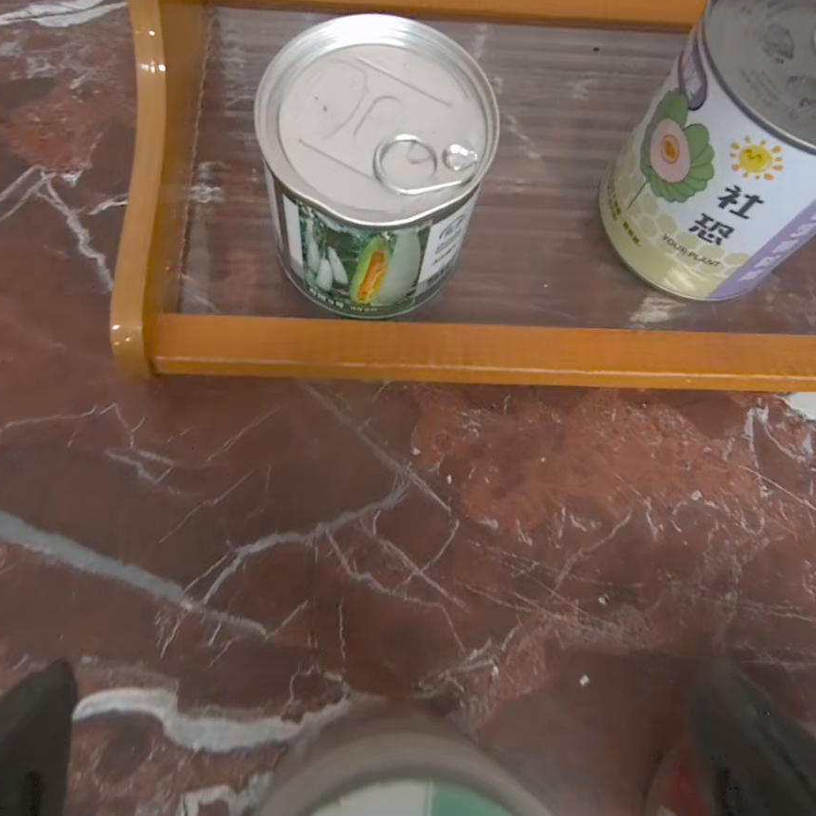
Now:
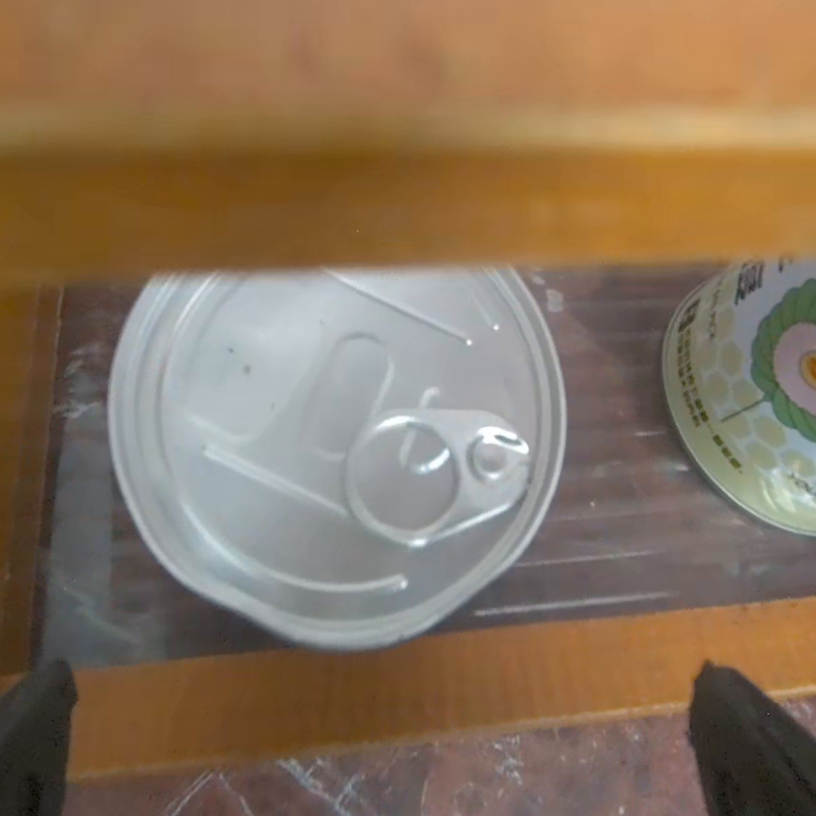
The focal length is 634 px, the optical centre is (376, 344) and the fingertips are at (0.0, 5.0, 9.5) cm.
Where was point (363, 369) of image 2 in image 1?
[388, 113]
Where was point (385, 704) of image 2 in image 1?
[392, 350]
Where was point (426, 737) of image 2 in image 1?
[415, 371]
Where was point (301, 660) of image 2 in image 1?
[340, 324]
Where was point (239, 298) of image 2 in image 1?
[322, 72]
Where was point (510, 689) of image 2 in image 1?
[470, 351]
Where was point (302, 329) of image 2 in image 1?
[356, 91]
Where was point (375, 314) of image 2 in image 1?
[398, 87]
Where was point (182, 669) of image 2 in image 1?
[268, 321]
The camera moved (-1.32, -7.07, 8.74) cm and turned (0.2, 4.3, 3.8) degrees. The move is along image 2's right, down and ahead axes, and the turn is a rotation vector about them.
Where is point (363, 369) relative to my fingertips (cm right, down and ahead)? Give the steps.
Match in image 1: (388, 113)
Lens distortion: small, but non-square pixels can throw off triangulation
Depth by eye ≈ 10.8 cm
Right of the camera = (x - centre x) * depth / focal length = (363 - 376) * 10.8 / 634 = -0.2 cm
Down from the camera = (y - centre y) * depth / focal length = (369 - 344) * 10.8 / 634 = 0.4 cm
Offset = (right, down, depth) - fingertips = (-0.2, 0.4, 10.8) - (0.0, 5.0, 9.5) = (-0.2, -4.6, 1.3) cm
If I closed now, would that point be between the fingertips? no
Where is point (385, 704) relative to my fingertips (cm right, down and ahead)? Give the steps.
Match in image 1: (392, 350)
Lens distortion: small
Without the rotation = (392, 350) rotated by (-0.2, -4.3, -3.8) degrees = (345, 353)
Shift in y = 353 - 704 = -351 px
Pixels from centre = 353 - 344 = 9 px
Depth = (focal length * move down - pixels from centre * move ahead) / shift = (634 * (-7.07) - 9 * 8.74) / (-351) = (-4482.38 - 78.66) / (-351) = -4561.04 / (-351) = 13.0 cm
Right of the camera ≈ 0.2 cm
Down from the camera ≈ 6.9 cm
Offset = (right, down, depth) - fingertips = (0.2, 6.9, 13.0) - (0.0, 5.0, 9.5) = (0.2, 1.9, 3.5) cm
If I closed now, would that point be between the fingertips? no
